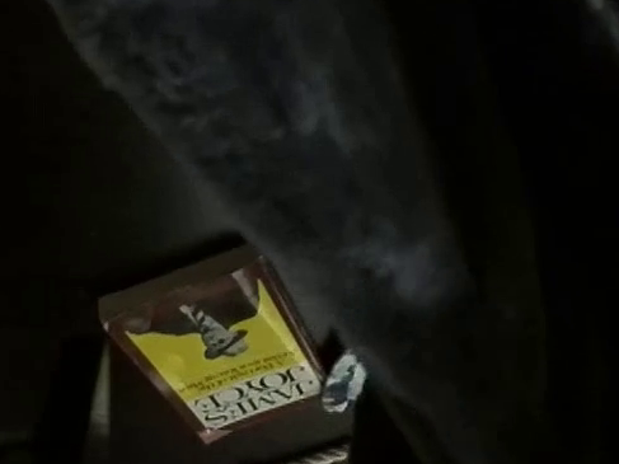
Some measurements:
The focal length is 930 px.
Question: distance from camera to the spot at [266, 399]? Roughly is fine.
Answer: 65 centimeters

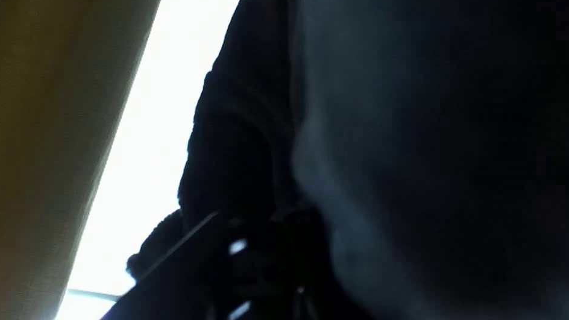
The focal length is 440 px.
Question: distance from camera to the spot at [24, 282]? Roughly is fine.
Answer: 43 centimeters

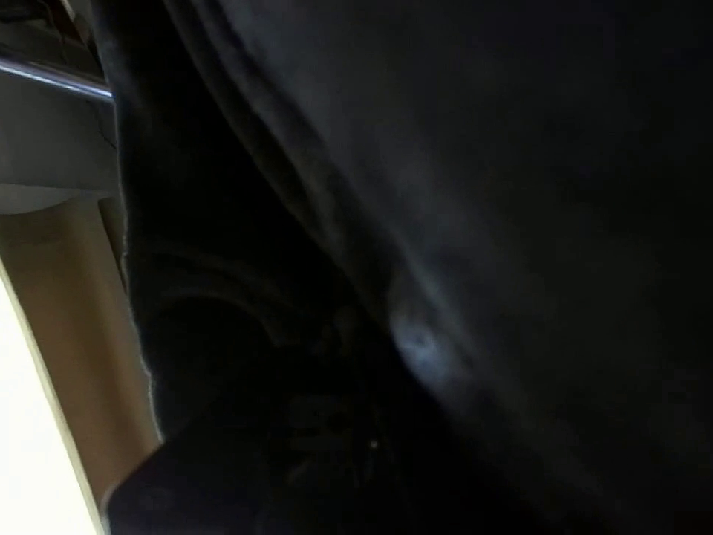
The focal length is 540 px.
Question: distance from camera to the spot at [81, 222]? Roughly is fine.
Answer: 126 centimeters

